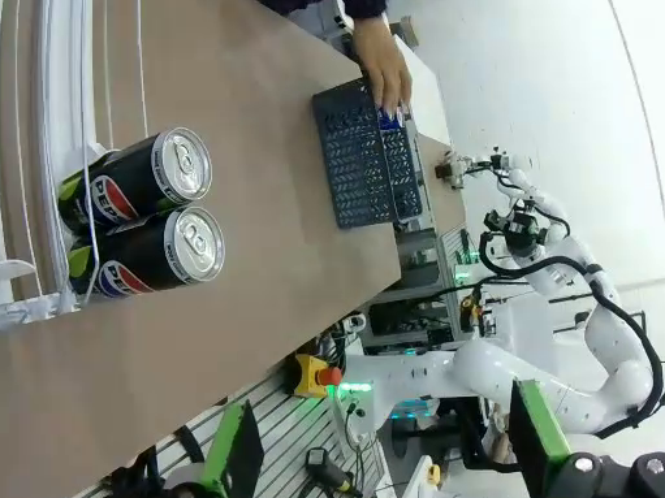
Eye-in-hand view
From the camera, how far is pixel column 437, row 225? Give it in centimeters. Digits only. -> 257.3
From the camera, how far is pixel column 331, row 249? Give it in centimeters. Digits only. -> 87.8
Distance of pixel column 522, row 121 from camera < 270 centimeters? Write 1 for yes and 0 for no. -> 0
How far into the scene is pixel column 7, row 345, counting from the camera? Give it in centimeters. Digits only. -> 31.0
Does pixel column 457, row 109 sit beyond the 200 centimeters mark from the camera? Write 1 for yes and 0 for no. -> 1
